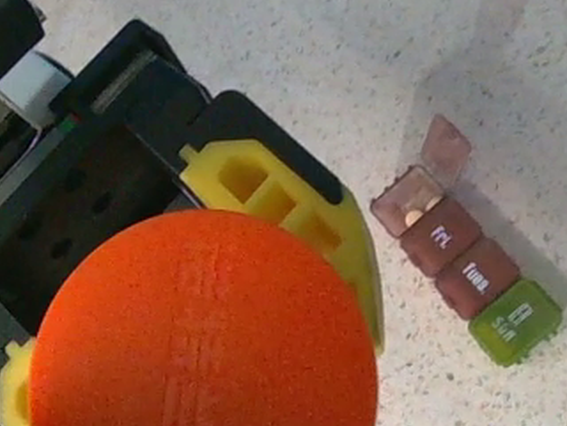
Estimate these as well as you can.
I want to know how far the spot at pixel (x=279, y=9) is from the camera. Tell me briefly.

About 48.1 cm from the camera.

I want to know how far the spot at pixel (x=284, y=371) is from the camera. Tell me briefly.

About 9.4 cm from the camera.

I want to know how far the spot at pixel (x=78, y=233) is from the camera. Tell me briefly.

About 18.5 cm from the camera.

